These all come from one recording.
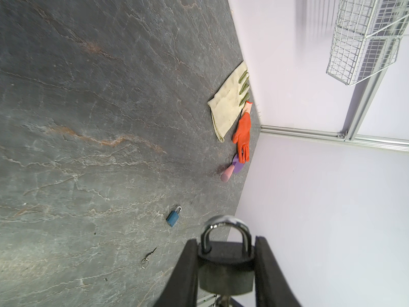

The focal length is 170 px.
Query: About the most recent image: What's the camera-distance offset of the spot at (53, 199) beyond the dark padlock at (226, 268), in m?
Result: Roughly 0.137 m farther from the camera.
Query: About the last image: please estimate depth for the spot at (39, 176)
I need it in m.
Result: The spot at (39, 176) sits about 0.209 m away.
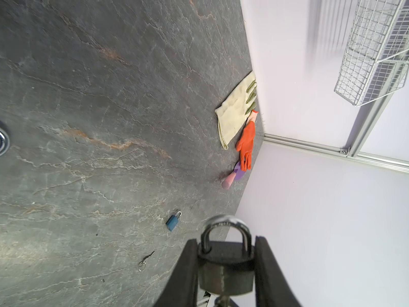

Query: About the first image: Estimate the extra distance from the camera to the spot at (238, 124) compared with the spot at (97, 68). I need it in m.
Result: Around 0.366 m deeper.
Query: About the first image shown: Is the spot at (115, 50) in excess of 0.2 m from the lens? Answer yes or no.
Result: yes
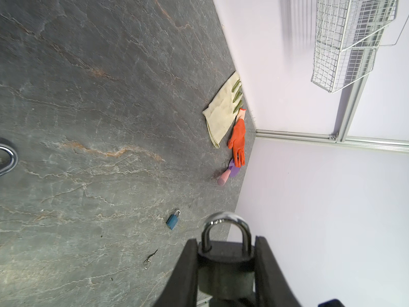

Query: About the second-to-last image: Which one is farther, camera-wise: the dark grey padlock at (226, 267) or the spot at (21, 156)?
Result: The spot at (21, 156) is further away.
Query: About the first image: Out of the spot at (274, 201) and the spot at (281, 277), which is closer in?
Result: That would be the spot at (281, 277).
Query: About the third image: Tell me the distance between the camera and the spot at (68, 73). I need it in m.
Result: 0.235 m or so.
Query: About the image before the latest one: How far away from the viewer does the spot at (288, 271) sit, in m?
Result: Around 0.630 m.
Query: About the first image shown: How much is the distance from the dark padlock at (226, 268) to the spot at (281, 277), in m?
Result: They're about 0.030 m apart.
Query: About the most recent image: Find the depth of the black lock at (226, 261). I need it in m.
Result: That's 0.085 m.
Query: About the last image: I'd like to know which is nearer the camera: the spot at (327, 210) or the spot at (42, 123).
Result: The spot at (42, 123) is the nearer one.
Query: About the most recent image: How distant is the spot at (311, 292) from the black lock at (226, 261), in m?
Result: The distance is about 0.753 m.
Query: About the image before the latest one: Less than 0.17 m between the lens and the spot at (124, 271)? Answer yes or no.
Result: no
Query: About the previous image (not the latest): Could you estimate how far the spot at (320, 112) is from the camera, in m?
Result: 0.629 m from the camera.
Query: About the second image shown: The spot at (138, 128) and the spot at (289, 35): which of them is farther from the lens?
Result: The spot at (289, 35) is more distant.
